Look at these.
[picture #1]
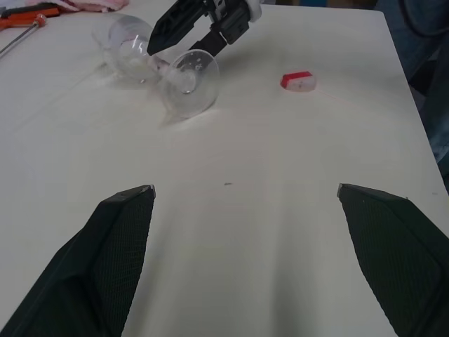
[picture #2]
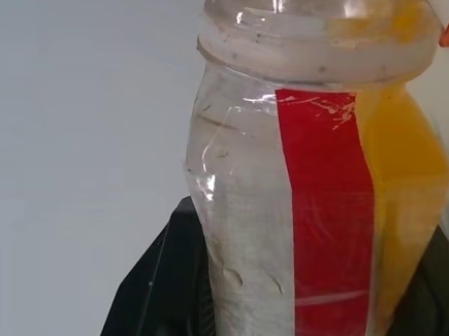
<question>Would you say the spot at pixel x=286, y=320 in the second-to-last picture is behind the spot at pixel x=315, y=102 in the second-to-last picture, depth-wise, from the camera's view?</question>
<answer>no</answer>
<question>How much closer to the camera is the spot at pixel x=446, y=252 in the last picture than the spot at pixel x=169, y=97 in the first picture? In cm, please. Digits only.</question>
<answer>22.7</answer>
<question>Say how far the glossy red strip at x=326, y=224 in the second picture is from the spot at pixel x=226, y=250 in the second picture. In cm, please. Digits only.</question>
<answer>1.8</answer>
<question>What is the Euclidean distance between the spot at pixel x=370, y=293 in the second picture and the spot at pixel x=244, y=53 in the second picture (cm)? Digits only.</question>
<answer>4.5</answer>
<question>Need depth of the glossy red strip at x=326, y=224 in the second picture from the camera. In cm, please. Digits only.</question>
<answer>6.1</answer>
